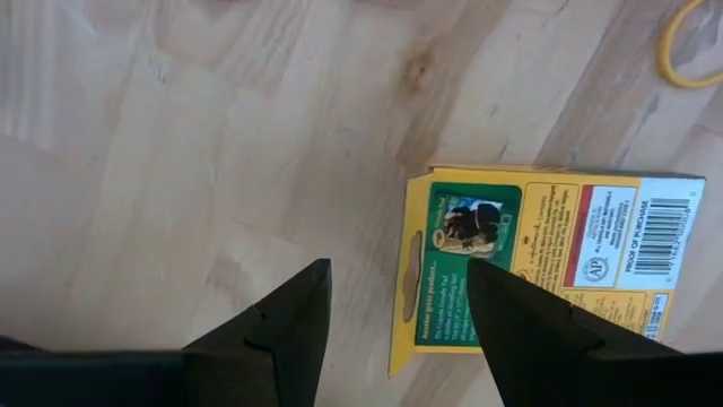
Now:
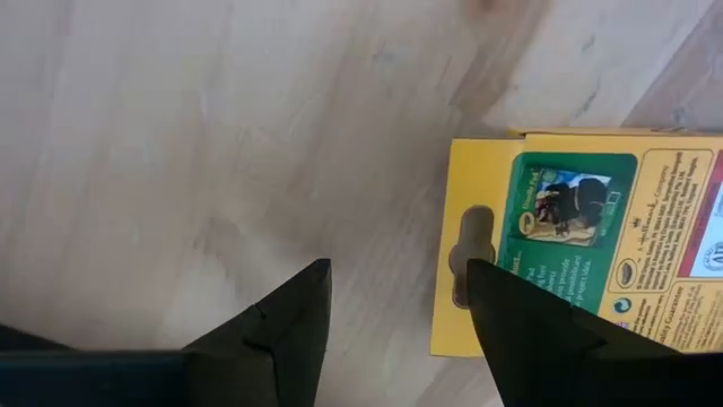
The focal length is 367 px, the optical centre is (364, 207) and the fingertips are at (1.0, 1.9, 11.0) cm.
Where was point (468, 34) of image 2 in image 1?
[402, 110]
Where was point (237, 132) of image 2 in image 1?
[237, 192]
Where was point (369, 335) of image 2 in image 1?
[352, 349]
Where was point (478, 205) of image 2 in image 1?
[417, 230]
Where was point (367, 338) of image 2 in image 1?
[350, 352]
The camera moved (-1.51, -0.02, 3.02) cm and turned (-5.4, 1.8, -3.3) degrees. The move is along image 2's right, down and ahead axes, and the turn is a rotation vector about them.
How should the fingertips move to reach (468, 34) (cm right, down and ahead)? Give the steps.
In image 1: (402, 110)
Lens distortion: small
With the camera's turn undone = (402, 110) rotated by (5.4, -1.8, 3.3) degrees = (398, 74)
Parallax in x = 398 - 468 = -70 px
Pixels from centre = 398 - 364 = 34 px
Depth = (focal length * move right - pixels from centre * move ahead) / parallax = (367 * (-1.51) - 34 * 3.02) / (-70) = (-554.17 - 102.68) / (-70) = -656.85 / (-70) = 9.4 cm
Right of the camera = (x - centre x) * depth / focal length = (468 - 364) * 9.4 / 367 = 2.7 cm
Down from the camera = (y - centre y) * depth / focal length = (34 - 207) * 9.4 / 367 = -4.4 cm
From the fingertips = (right, down, depth) - fingertips = (2.7, -4.4, 9.4) - (1.0, 1.9, 11.0) = (1.7, -6.3, -1.6) cm
Between the fingers? no
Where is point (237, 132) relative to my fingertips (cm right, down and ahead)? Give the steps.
In image 1: (237, 192)
Lens distortion: small
With the camera's turn undone = (237, 192) rotated by (5.4, -1.8, 3.3) degrees = (225, 149)
Parallax in y = 149 - 132 = 17 px
Pixels from centre = 149 - 207 = -58 px
Depth = (focal length * move down - pixels from centre * move ahead) / parallax = (367 * (-0.02) - (-58) * 3.02) / 17 = (-7.34 - (-175.16)) / 17 = 167.82 / 17 = 9.9 cm
Right of the camera = (x - centre x) * depth / focal length = (237 - 364) * 9.9 / 367 = -3.4 cm
Down from the camera = (y - centre y) * depth / focal length = (132 - 207) * 9.9 / 367 = -2.0 cm
From the fingertips = (right, down, depth) - fingertips = (-3.4, -2.0, 9.9) - (1.0, 1.9, 11.0) = (-4.4, -3.9, -1.1) cm
Between the fingers? no
